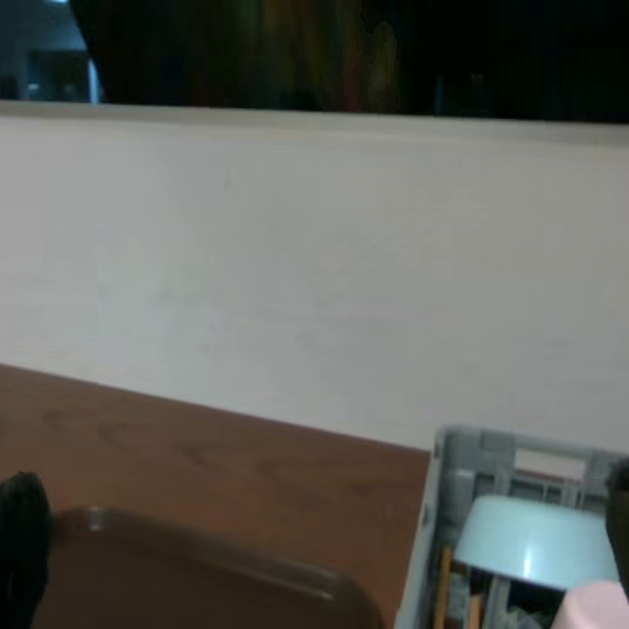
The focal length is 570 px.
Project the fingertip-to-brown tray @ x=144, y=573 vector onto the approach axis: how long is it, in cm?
Along the tool axis, the brown tray sits beyond the tool tip by 25.8 centimetres.
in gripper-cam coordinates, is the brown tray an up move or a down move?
To point right at the brown tray, the image-frame shift for the gripper is down.
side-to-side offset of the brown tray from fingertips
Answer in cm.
Laterally, the brown tray lies away from the gripper tips by 14.3 centimetres left.
